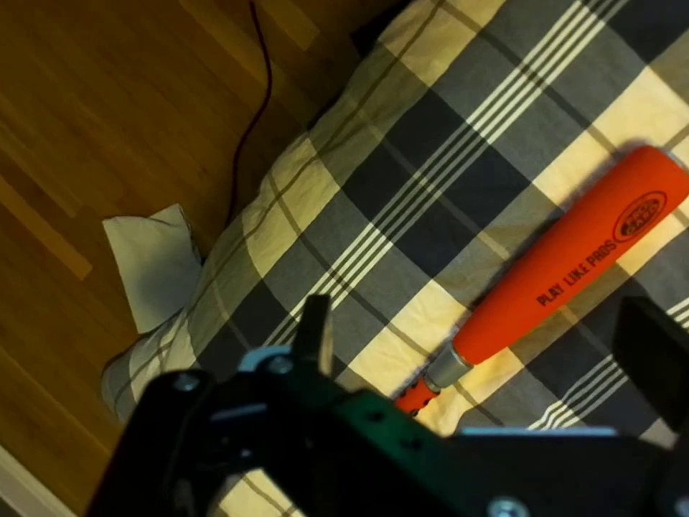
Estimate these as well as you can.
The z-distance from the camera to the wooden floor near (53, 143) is 142.0 cm.
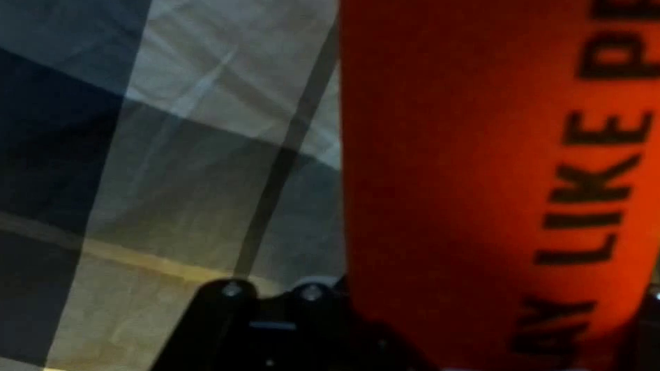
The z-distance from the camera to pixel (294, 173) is 25.2 cm.
